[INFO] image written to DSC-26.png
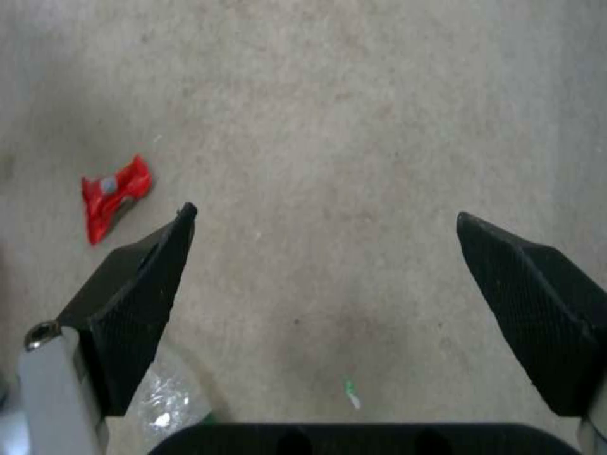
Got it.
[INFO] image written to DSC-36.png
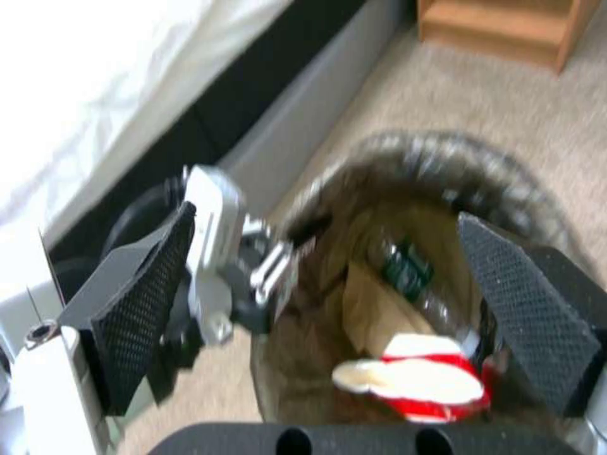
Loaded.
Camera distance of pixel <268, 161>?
78.0 cm
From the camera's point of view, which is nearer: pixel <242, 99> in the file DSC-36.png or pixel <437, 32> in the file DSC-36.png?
pixel <242, 99> in the file DSC-36.png
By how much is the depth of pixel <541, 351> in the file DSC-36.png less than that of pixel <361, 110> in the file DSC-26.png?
26.1 cm
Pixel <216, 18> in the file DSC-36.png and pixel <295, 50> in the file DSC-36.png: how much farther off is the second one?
18.0 cm
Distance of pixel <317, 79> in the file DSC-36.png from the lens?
79.6 cm
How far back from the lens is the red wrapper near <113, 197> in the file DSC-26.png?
30.6 cm
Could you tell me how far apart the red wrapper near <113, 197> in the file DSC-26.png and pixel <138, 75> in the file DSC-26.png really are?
11.3 cm
